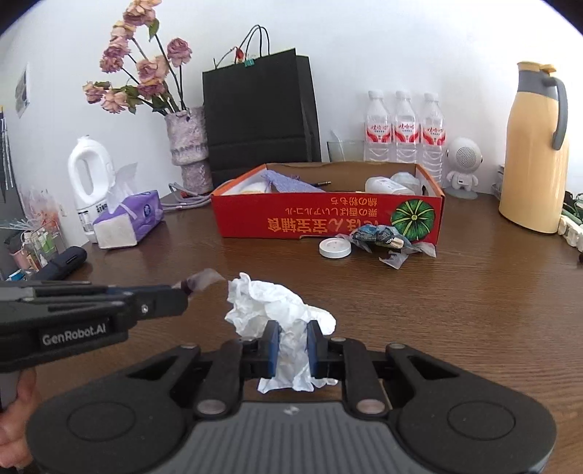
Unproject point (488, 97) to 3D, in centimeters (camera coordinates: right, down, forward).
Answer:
(45.3, -38.2, 41.3)

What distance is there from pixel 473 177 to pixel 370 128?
25.9 centimetres

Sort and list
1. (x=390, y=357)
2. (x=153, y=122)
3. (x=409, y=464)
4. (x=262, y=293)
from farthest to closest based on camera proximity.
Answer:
(x=153, y=122)
(x=262, y=293)
(x=390, y=357)
(x=409, y=464)

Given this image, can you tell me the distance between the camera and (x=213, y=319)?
0.254m

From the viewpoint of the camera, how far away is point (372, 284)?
277 millimetres

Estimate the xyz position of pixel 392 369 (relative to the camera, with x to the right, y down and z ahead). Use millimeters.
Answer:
(32, 35, 79)

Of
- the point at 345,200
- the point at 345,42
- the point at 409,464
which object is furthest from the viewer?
the point at 345,42

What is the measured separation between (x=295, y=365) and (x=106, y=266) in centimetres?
41.5

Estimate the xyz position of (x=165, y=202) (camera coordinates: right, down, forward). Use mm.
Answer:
(-355, -169, 688)

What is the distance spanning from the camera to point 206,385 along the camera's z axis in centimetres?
6.3

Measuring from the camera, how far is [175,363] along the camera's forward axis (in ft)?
0.241

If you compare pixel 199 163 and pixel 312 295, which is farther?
pixel 199 163

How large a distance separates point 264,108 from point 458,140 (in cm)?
42.9

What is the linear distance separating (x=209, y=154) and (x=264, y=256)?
0.404 metres

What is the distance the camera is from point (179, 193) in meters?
0.680

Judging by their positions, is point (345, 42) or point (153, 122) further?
point (153, 122)

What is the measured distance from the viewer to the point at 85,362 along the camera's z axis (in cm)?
20.6

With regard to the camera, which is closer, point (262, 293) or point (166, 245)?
point (262, 293)

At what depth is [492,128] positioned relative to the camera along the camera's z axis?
0.448 m

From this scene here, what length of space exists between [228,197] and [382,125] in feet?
1.214

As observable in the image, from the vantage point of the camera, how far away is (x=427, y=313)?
0.744 ft

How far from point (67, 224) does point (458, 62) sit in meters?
1.904

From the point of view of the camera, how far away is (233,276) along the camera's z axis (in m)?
0.318
